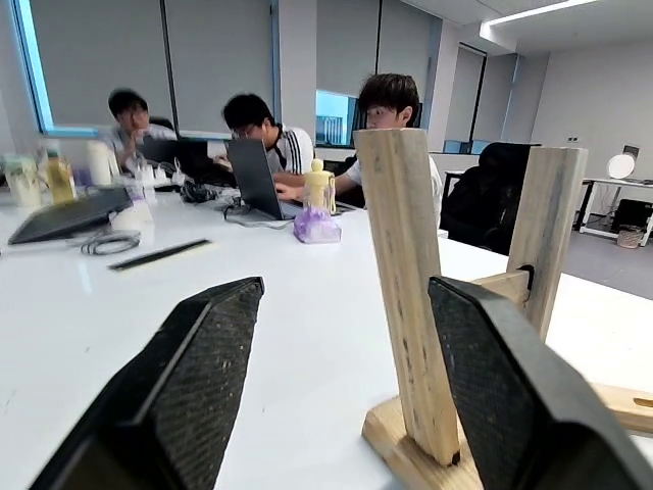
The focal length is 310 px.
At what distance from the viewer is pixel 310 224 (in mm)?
770

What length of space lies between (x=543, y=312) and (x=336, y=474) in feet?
0.667

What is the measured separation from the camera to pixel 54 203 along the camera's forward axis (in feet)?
3.023

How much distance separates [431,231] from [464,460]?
16.4 cm

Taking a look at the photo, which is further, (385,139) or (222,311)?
(385,139)

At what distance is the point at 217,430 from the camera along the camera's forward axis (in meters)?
0.071

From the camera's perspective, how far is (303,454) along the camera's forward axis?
0.802ft

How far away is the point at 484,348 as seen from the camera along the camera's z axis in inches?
2.57

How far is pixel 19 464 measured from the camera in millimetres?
213

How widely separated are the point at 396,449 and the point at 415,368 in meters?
0.075

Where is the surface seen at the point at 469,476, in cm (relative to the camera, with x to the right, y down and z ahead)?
(8.9, 14.0, 20.3)

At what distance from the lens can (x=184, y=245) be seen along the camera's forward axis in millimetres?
695

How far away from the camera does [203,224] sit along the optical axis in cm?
87.6

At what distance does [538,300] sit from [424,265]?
14.0cm

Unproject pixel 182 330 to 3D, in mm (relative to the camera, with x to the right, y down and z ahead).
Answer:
(-32, 14, 64)

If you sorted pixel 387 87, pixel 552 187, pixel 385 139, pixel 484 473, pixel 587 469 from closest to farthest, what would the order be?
pixel 587 469 < pixel 484 473 < pixel 385 139 < pixel 552 187 < pixel 387 87

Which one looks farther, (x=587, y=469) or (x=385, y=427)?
(x=385, y=427)

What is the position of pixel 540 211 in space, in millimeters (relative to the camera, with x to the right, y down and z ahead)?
(159, -41, 240)

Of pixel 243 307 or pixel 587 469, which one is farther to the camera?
pixel 243 307

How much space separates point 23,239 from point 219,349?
0.821m

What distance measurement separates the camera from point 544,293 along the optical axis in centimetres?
24.4

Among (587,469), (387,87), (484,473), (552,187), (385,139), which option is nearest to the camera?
(587,469)

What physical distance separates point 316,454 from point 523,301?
206 mm
